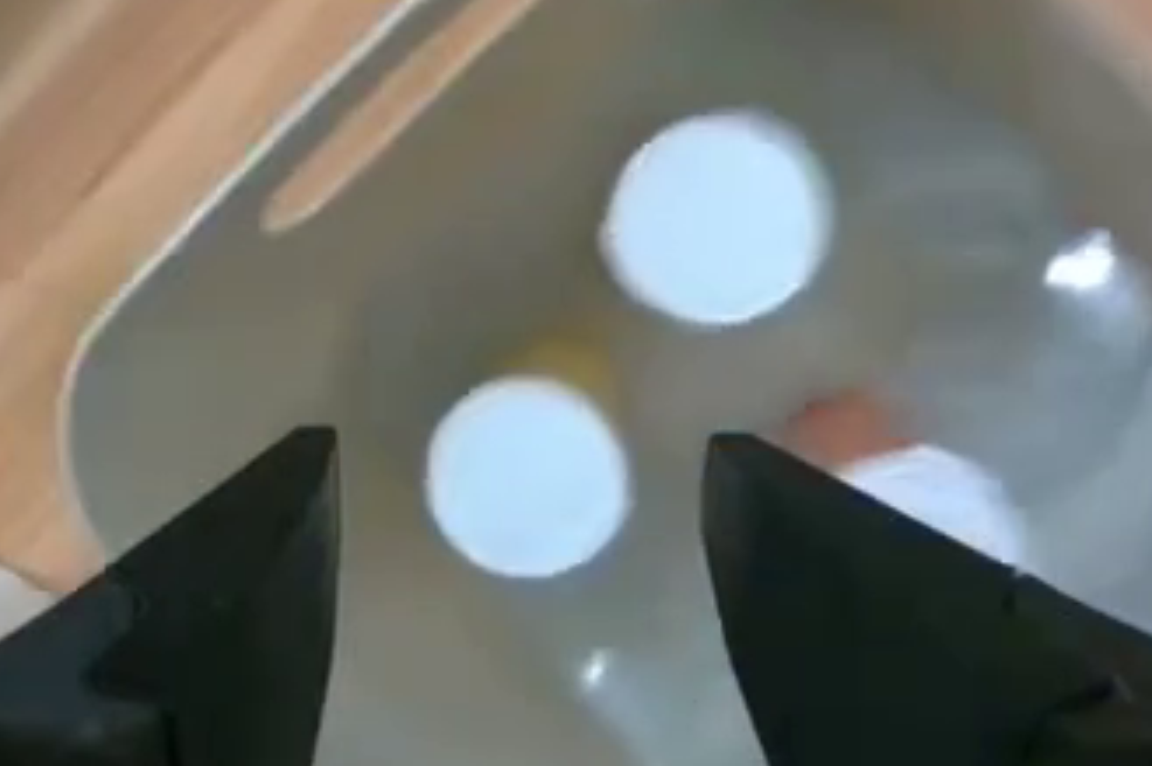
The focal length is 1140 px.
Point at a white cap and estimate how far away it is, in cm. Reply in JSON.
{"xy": [526, 449], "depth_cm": 15.5}
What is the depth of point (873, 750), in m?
0.075
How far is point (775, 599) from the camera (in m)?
0.089
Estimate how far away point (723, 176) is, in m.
0.147
